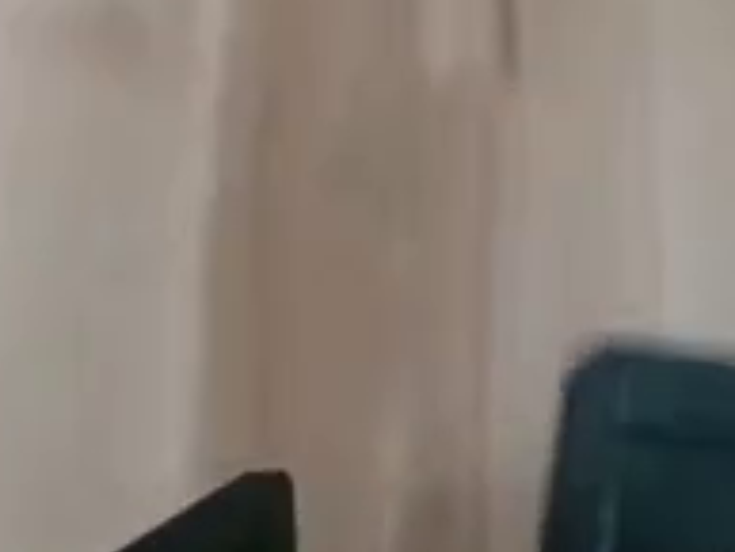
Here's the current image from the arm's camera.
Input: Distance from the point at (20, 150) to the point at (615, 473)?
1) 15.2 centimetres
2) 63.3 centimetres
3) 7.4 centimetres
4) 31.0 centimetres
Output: 1
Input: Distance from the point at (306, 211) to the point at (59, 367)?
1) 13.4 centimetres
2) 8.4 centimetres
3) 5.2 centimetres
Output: 3
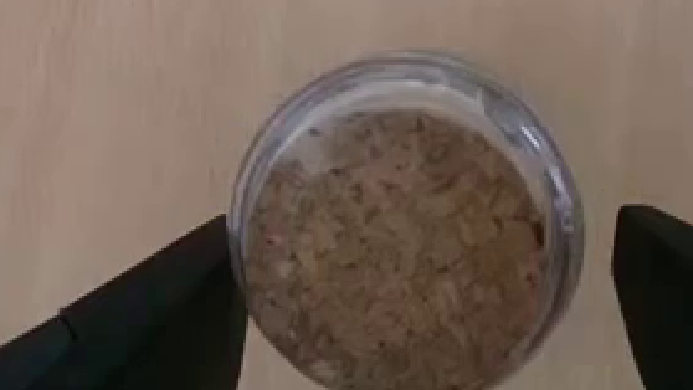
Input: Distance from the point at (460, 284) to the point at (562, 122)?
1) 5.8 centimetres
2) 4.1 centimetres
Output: 1
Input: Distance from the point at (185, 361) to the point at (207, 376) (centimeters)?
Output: 0.8 centimetres.
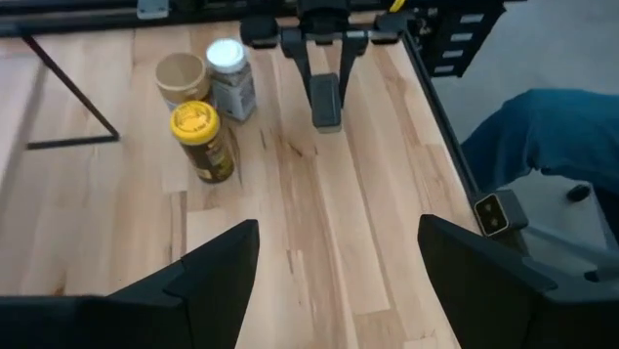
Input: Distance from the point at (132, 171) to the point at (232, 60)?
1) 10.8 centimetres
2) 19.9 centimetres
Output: 2
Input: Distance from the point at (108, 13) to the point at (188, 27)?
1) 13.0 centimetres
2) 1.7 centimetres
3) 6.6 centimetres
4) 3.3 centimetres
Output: 1
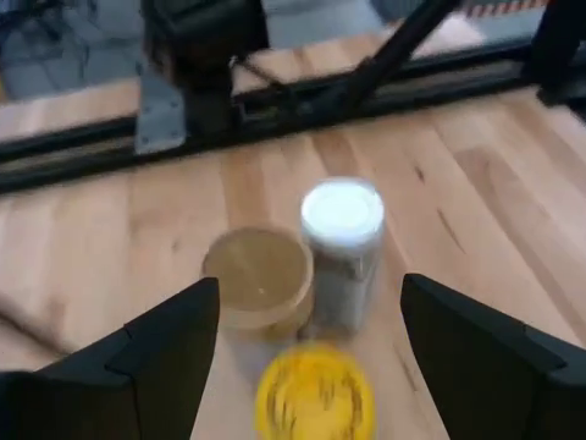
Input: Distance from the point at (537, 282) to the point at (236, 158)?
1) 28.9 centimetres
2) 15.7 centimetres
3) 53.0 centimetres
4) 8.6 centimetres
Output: 1
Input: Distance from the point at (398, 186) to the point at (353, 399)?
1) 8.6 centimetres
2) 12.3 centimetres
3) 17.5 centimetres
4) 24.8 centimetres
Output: 4
